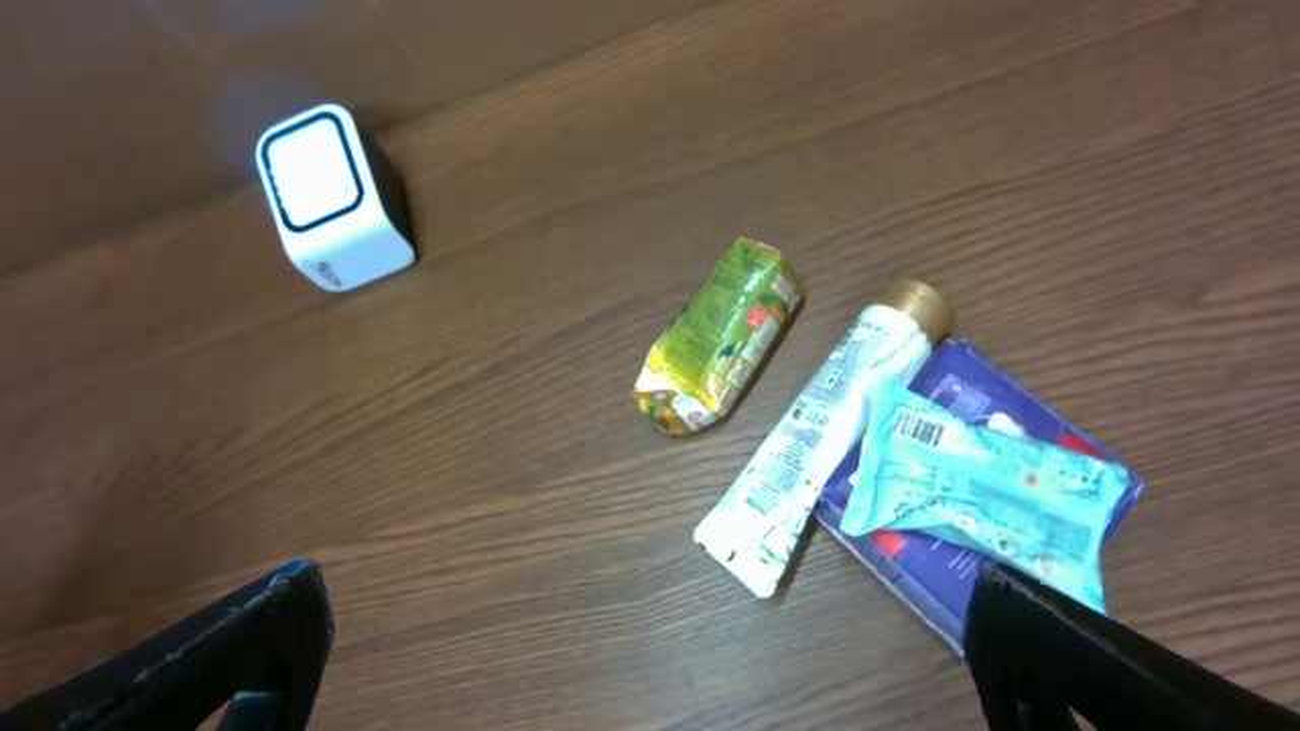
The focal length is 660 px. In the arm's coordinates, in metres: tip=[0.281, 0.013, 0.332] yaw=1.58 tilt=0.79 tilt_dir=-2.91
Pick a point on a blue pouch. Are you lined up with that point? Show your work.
Blue pouch: at (996, 498)
Spot straight below the gripper: (760, 598)
Gap right in the image ≈ 0.118 m
Gap up in the image ≈ 0.047 m
Image right, in the arm's axes = (cos(yaw), sin(yaw)) = (cos(1.58), sin(1.58)) = (-0.009, 1.000)
Image up, in the arm's axes = (-sin(yaw), cos(yaw)) = (-1.000, -0.009)
Move = gap right · image right + gap up · image up = 0.118 · (-0.009, 1.000) + 0.047 · (-1.000, -0.009) = (-0.048, 0.118) m
Goal = tip + move = (0.281, 0.013) + (-0.048, 0.118) = (0.233, 0.131) m
Distance to move = √((-0.048)² + 0.118²) = 0.127 m
Lined up (within 0.02 m)? 0.127 ≥ 0.02, so no
